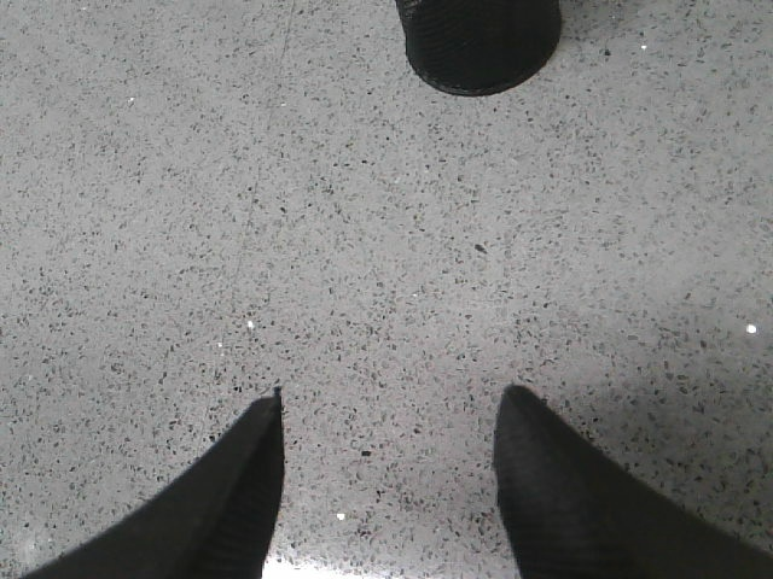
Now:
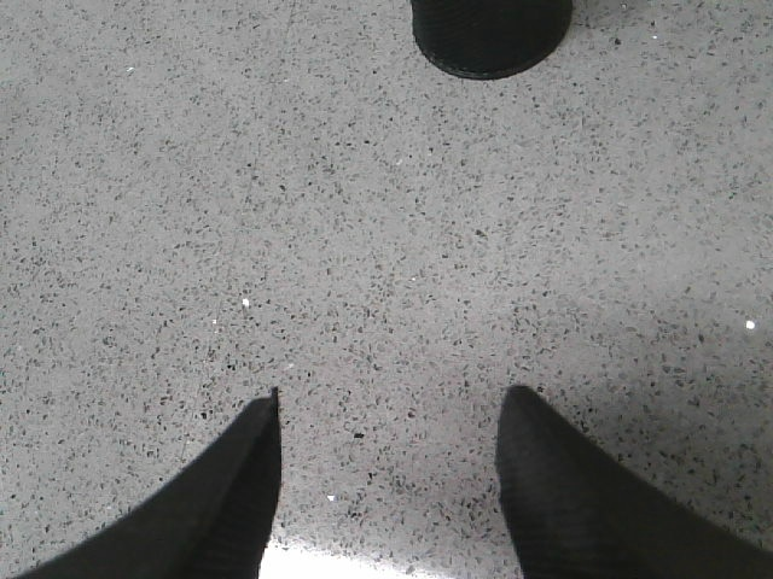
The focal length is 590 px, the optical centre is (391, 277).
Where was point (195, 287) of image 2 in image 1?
[200, 311]
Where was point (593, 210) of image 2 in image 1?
[590, 220]
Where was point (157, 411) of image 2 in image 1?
[166, 436]
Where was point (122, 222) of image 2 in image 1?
[127, 250]
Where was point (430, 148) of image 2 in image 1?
[427, 166]
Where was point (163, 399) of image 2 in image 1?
[172, 424]
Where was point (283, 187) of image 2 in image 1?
[283, 209]
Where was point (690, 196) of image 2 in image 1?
[686, 202]
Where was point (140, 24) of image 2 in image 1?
[139, 56]
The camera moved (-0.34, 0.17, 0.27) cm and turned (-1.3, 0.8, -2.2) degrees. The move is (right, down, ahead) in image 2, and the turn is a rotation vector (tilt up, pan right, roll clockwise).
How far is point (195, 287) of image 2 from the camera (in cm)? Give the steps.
Same point in image 1: (200, 311)
Lens distortion: small
Without the rotation = (200, 311) rotated by (1.3, -0.8, 2.2) degrees = (190, 290)
Shift in x = 190 - 195 = -5 px, too small to triangulate
Estimated depth ~ 29.5 cm
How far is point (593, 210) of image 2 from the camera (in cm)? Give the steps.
Same point in image 1: (590, 220)
Lens distortion: small
Without the rotation = (590, 220) rotated by (1.3, -0.8, 2.2) degrees = (584, 214)
Shift in x = 584 - 593 = -9 px, too small to triangulate
Estimated depth ~ 26.7 cm
